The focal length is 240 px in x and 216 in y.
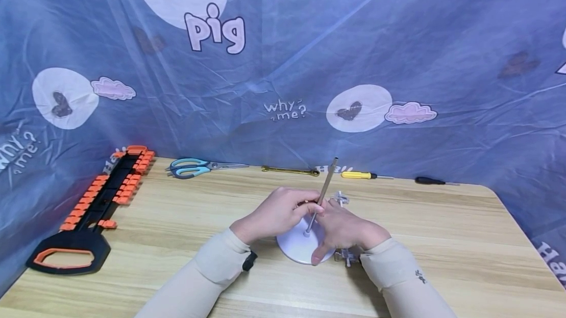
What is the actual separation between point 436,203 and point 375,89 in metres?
0.356

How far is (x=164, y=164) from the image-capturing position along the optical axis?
24.95 inches

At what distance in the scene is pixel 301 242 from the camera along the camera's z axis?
492 millimetres

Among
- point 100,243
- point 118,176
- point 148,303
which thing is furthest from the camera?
point 118,176

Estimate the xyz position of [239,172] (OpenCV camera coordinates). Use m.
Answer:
(-0.118, 0.041, 0.631)

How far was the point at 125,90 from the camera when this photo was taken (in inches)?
18.87

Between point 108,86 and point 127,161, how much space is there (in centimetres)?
21.0

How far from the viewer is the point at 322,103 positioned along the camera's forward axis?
477 mm

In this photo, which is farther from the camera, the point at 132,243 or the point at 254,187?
the point at 254,187

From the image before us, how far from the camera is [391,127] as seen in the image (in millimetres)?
525

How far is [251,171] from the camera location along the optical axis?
0.638 meters

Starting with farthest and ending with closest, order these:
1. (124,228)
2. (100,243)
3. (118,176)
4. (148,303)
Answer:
(118,176) → (124,228) → (100,243) → (148,303)

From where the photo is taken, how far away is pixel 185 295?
1.015 feet

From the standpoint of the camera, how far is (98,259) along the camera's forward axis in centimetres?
41.8

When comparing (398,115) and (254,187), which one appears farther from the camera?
(254,187)

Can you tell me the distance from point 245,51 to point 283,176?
0.352m

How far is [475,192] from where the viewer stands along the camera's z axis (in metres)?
0.621

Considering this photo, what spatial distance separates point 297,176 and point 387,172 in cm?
23.4

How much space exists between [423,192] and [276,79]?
0.482m

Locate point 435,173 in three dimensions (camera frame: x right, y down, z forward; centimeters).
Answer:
(38.3, 4.0, 61.9)

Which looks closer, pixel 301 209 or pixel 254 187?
pixel 301 209

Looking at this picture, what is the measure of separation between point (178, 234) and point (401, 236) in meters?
0.474

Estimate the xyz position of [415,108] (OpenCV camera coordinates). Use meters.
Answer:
(0.259, -0.111, 0.482)
